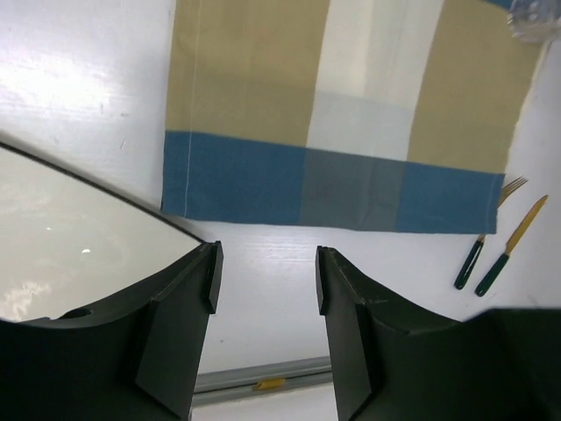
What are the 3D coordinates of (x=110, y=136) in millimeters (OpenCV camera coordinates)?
(-151, -69, 305)

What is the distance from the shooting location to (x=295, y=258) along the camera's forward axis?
1.367 feet

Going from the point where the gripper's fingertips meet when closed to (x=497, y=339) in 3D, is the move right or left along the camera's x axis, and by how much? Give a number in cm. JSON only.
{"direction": "right", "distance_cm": 2.7}

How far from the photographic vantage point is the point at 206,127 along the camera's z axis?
32.9 centimetres

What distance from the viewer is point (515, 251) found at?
0.57 metres

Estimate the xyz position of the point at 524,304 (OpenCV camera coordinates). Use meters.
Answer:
(0.451, 0.168, 0.629)

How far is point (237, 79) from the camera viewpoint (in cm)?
32.5

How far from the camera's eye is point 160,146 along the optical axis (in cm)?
32.3

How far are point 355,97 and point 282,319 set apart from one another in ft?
0.92

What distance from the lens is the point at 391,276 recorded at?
19.09 inches

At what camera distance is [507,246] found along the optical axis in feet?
1.82

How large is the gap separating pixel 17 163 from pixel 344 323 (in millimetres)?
314

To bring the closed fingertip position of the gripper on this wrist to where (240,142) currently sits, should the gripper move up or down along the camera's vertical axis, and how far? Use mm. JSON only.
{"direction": "up", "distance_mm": 88}

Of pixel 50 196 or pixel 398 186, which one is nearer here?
pixel 50 196

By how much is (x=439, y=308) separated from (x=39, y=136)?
1.865 feet

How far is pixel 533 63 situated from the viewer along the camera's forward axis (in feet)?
1.49

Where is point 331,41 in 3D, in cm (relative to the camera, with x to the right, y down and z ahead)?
(5.2, -17.4, 34.7)

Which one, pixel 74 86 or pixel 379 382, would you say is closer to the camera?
pixel 379 382

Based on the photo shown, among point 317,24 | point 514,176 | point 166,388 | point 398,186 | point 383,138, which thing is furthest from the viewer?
point 514,176

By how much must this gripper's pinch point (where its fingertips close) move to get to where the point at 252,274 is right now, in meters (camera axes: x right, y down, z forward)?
(-0.027, 0.055, 0.254)

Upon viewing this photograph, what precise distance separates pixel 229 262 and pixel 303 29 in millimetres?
253

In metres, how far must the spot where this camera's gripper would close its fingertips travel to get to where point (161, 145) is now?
0.22

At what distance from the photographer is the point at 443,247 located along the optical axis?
504 mm

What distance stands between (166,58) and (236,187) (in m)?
0.13

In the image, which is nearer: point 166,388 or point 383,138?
point 166,388

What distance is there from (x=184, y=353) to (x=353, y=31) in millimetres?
353

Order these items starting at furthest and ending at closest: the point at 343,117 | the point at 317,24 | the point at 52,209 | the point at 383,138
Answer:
the point at 383,138 → the point at 343,117 → the point at 317,24 → the point at 52,209
